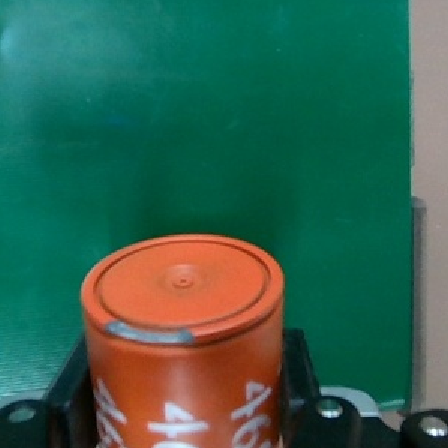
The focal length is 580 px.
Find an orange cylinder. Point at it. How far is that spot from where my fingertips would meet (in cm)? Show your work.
Where the fingertips would meet: at (193, 361), depth ≈ 16.4 cm
Orange cylinder: at (183, 301), depth ≈ 11.4 cm
Ahead = object depth - fingertip depth = 11.4 - 16.4 = -5.0 cm
Right of the fingertips ≈ 0.1 cm
Down from the fingertips ≈ -3.1 cm
Total distance = √(ahead² + right² + down²) = √((-5.0)² + 0.1² + (-3.1)²) = 5.9 cm
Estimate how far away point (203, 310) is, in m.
0.111
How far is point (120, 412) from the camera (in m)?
0.112
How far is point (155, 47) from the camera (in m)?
0.177
